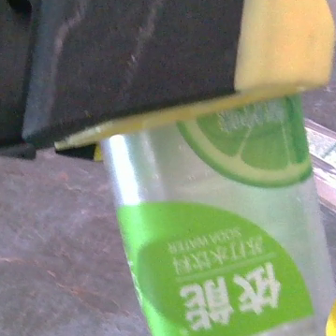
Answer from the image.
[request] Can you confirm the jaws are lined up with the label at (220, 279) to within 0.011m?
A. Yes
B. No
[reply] B
